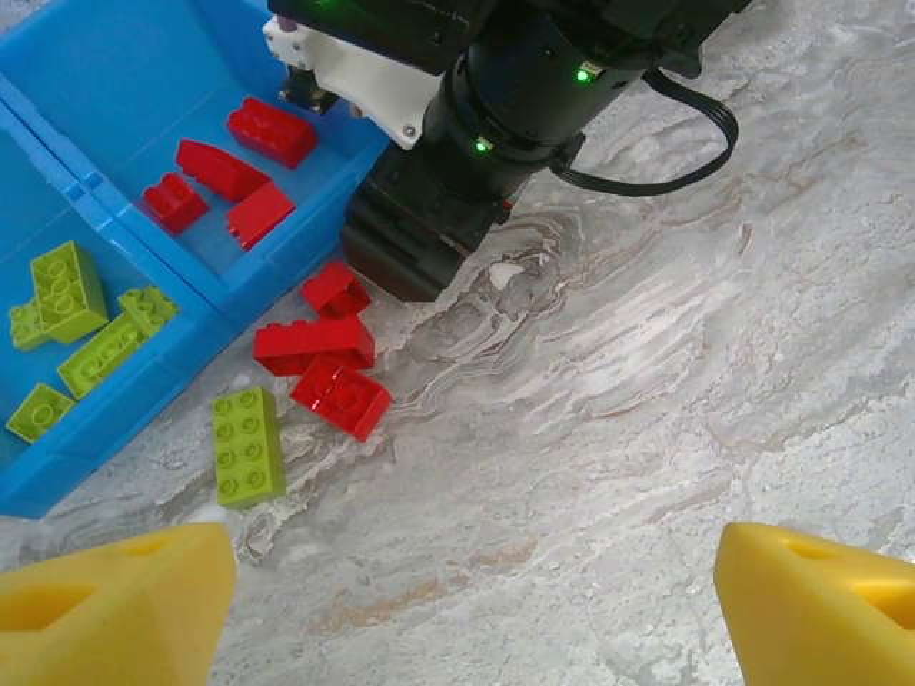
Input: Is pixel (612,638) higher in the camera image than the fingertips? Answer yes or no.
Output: No
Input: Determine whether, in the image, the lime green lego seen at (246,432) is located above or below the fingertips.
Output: Above
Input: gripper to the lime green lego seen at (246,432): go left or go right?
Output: Left
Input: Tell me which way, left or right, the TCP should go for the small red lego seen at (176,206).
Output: Left
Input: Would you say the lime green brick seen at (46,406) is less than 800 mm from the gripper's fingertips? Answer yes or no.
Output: Yes
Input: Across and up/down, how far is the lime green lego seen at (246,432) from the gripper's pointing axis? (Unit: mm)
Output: 126 mm left / 109 mm down
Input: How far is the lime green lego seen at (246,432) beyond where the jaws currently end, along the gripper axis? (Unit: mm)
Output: 193 mm
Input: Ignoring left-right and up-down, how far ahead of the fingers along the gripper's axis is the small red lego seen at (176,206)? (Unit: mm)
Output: 330 mm
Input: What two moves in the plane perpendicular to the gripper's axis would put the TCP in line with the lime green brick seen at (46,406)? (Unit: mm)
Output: 260 mm left / 110 mm down
